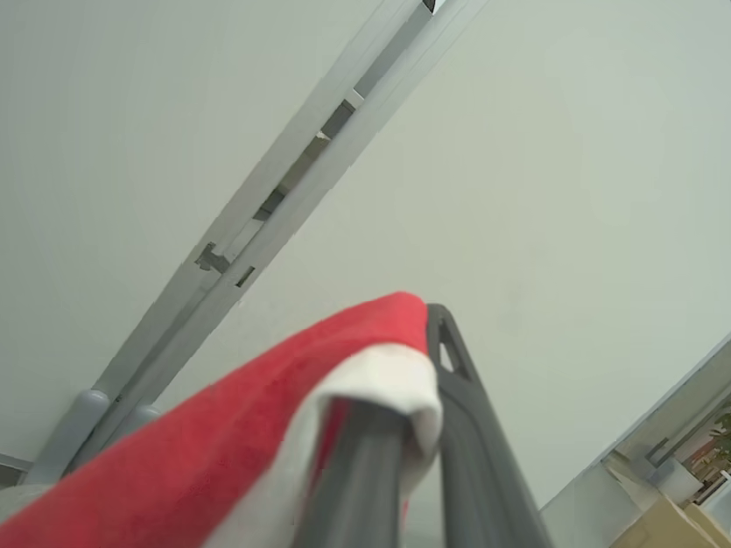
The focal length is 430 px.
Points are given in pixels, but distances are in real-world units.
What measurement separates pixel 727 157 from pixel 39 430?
117.3 cm

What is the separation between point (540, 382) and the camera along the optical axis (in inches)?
32.38

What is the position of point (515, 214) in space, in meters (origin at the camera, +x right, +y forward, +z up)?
(0.230, 0.643, 0.090)

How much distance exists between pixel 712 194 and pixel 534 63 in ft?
1.543

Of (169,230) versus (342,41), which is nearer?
(342,41)

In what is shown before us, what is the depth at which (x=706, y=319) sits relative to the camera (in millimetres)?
879

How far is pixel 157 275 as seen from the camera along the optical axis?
0.557 m

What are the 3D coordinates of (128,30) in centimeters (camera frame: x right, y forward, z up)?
(-23.5, 44.2, 24.2)

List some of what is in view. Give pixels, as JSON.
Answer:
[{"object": "garment", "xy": [196, 490]}]

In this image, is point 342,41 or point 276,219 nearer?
point 342,41

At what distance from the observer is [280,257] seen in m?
0.590

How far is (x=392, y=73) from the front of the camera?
1.706 ft

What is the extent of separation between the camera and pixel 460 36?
1.696ft

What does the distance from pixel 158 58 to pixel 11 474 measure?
645 millimetres

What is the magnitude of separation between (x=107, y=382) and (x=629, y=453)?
433.3cm

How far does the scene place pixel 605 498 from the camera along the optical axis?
8.386 ft

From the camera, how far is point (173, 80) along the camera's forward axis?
1.546ft

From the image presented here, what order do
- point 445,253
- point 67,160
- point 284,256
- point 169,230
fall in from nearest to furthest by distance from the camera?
point 67,160 → point 169,230 → point 284,256 → point 445,253
